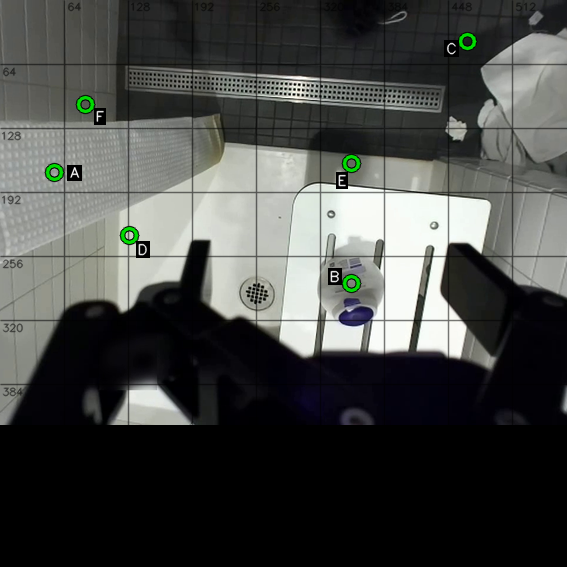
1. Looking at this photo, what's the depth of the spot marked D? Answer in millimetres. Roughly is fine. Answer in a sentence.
The spot marked D sits 1377 millimetres from the camera.
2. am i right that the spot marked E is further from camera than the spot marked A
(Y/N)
Y
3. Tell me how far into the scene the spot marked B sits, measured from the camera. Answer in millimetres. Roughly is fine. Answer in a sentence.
Measured from the camera, the spot marked B is 700 millimetres away.
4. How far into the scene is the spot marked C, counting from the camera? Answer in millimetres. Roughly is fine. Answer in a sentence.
Looking through the camera, the spot marked C is about 1227 millimetres away.
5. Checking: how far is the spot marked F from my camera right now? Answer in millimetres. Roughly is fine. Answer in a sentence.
The spot marked F appears at a camera distance of 1106 millimetres.
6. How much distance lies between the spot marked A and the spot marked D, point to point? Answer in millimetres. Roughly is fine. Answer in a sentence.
The vector from the spot marked A to the spot marked D has a length of 950 millimetres.
